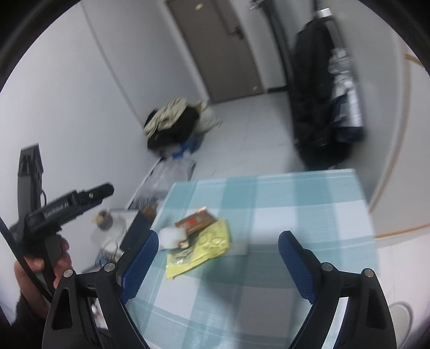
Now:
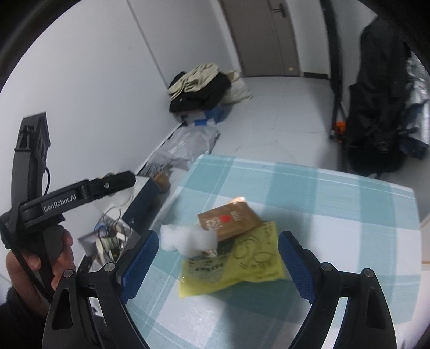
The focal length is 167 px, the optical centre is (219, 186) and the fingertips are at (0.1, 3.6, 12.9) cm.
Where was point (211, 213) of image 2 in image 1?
[183, 220]
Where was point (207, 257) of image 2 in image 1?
[183, 248]
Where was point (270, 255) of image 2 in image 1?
[221, 238]
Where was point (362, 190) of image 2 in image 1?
[297, 182]
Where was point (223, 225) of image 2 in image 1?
[190, 226]
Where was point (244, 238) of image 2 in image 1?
[204, 231]
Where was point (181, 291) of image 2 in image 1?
[167, 273]
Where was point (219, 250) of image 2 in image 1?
[190, 243]
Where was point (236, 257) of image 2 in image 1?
[200, 243]
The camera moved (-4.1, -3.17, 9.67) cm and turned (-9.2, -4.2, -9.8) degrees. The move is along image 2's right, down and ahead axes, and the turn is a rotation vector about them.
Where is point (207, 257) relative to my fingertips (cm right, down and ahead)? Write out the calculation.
Match in image 1: (183, 248)
Lens distortion: small
Corrected for the turn = (183, 248) rotated by (9.2, 4.2, 9.8) degrees = (190, 213)
Disparity in y = 213 - 257 = -44 px
Pixels from centre = 213 - 186 = 27 px
Depth = (focal length * move down - pixels from centre * move ahead) / disparity = (167 * (-3.17) - 27 * 9.67) / (-44) = (-529.39 - 261.09) / (-44) = -790.48 / (-44) = 18.0 cm
Right of the camera ≈ -1.3 cm
Down from the camera ≈ 8.2 cm
From the fingertips = (right, down, depth) - fingertips = (-1.3, 8.2, 18.0) - (0.1, 3.6, 12.9) = (-1.4, 4.6, 5.1) cm
Between the fingers? no
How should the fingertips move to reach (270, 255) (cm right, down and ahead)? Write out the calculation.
Match in image 1: (221, 238)
Lens distortion: too large to triangulate
Depth ≈ 15.8 cm
Right of the camera ≈ 5.3 cm
Down from the camera ≈ 7.2 cm
From the fingertips = (right, down, depth) - fingertips = (5.3, 7.2, 15.8) - (0.1, 3.6, 12.9) = (5.2, 3.6, 2.9) cm
Between the fingers? no
